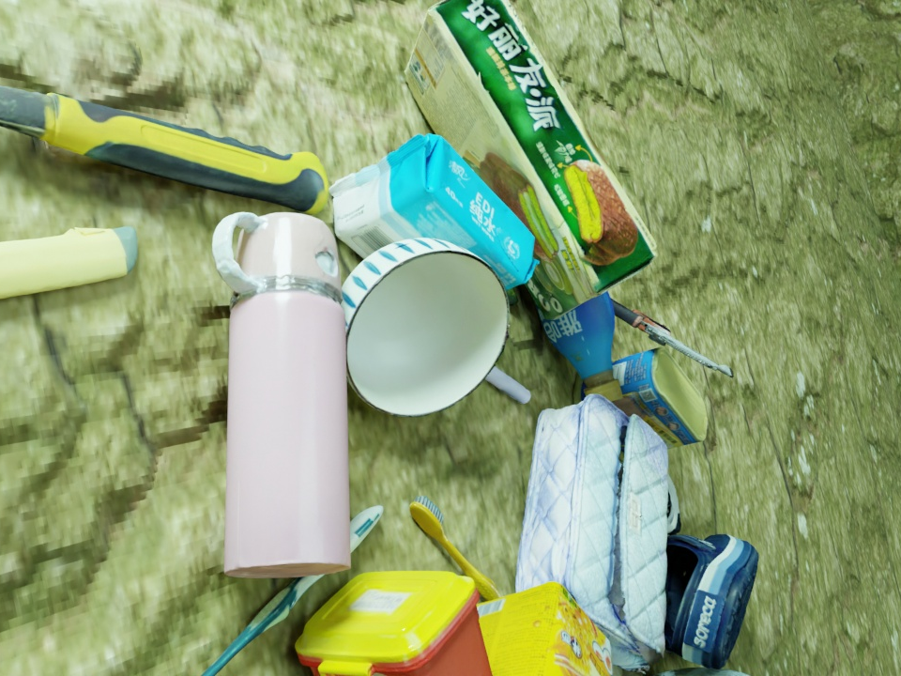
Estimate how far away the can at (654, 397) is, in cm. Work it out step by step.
Opposite edges: (631, 354), (699, 442)
Actual size parallel to the image plane: about 10.2 cm
Size in the image = sqrt((699 - 631)^2 + (442 - 354)^2) = 111 px
Focal length: about 860 px
Depth = focal length * actual size / size in the image = 860 * 10.2 / 111 = 79.0 cm
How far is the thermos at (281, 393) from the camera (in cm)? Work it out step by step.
Opposite edges: (276, 211), (290, 576)
Actual size parallel to the image plane: about 19.9 cm
Size in the image = sqrt((290 - 276)^2 + (576 - 211)^2) = 365 px
Depth = focal length * actual size / size in the image = 860 * 19.9 / 365 = 46.9 cm
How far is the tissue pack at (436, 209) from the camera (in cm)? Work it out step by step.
Opposite edges: (329, 190), (533, 235)
Actual size parallel to the image plane: about 14.8 cm
Size in the image = sqrt((533 - 329)^2 + (235 - 190)^2) = 209 px
Depth = focal length * actual size / size in the image = 860 * 14.8 / 209 = 60.9 cm
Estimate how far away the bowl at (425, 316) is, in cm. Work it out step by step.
Opposite edges: (421, 237), (421, 415)
Actual size parallel to the image plane: about 11.6 cm
Size in the image = 415 - 237 = 178 px
Depth = focal length * actual size / size in the image = 860 * 11.6 / 178 = 56.0 cm
